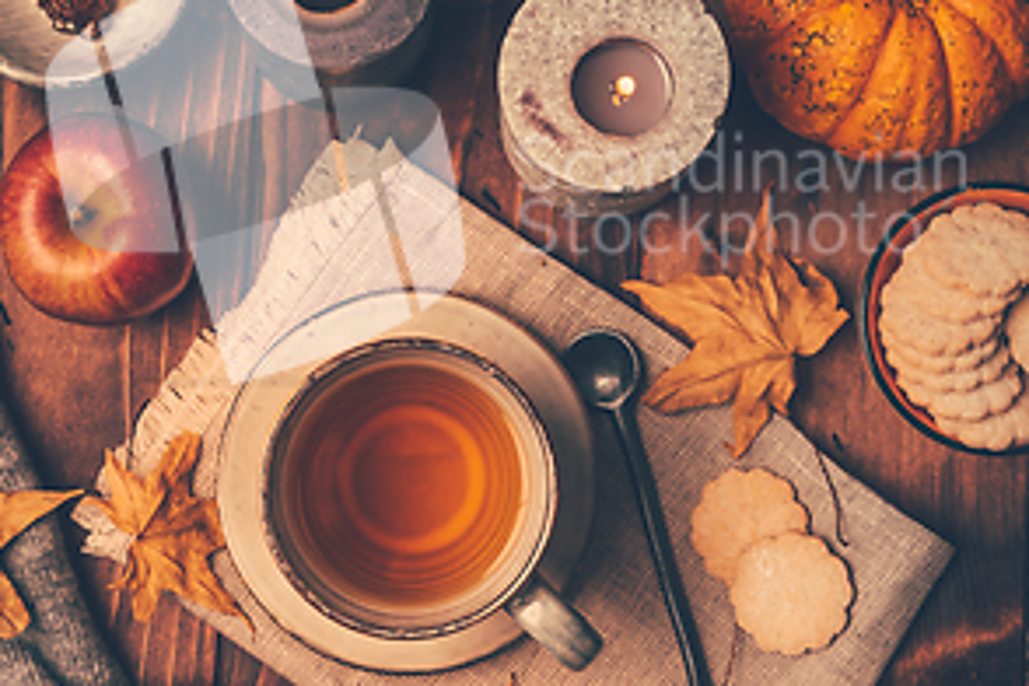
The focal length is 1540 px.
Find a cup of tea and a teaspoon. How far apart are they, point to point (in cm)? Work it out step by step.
Cup of tea: at (418, 498), depth ~ 54.6 cm
Teaspoon: at (614, 397), depth ~ 56.0 cm
Difference across the image ~ 7.8 cm
Depth difference = 56.0 - 54.6 = 1.4 cm
Straight-line distance = sqrt(difference across the image**2 + depth difference**2) = sqrt(7.8**2 + 1.4**2) = 7.9 cm
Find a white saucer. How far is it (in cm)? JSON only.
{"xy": [288, 386], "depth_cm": 55.1}
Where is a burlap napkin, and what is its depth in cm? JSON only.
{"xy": [603, 579], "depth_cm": 56.4}
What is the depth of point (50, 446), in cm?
60.0
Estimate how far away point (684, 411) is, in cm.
57.0
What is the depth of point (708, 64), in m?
0.521
